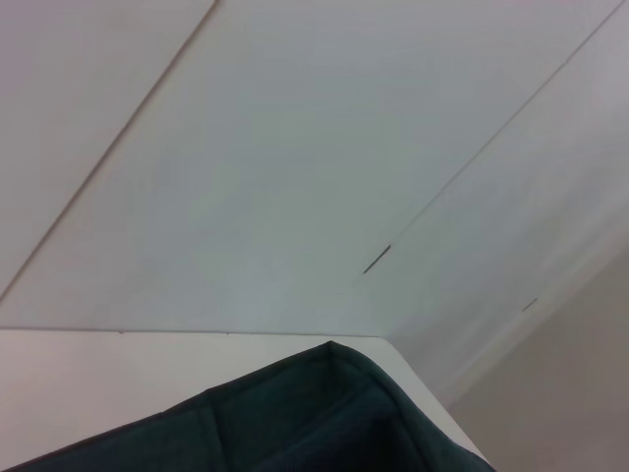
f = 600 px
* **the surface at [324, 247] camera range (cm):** 56.9
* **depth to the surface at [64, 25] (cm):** 27.4
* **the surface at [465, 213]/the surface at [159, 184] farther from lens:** surface at [465, 213]
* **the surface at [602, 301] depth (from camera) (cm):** 150.5
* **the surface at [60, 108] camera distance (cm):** 30.2
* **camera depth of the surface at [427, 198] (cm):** 61.5
